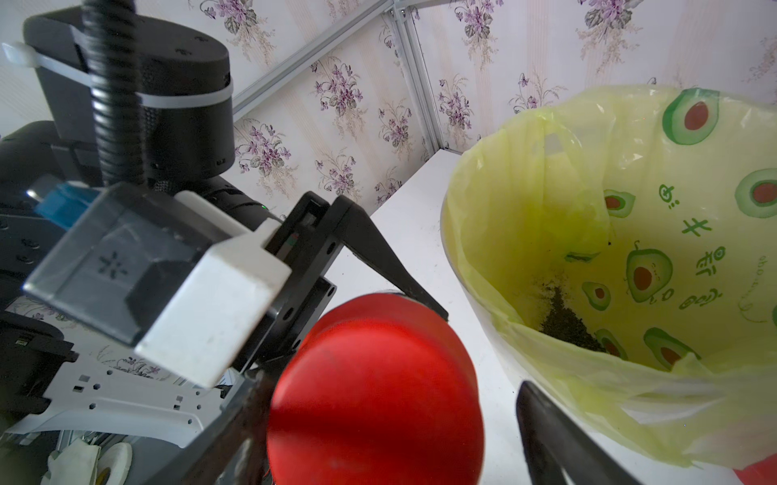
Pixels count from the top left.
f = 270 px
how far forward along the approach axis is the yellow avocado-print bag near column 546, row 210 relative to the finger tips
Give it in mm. 275
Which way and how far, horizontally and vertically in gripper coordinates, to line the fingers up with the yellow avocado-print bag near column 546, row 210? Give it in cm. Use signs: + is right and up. (20.0, -3.8)
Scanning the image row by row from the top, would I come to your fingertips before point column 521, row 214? no
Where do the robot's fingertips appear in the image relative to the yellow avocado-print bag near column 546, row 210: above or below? below
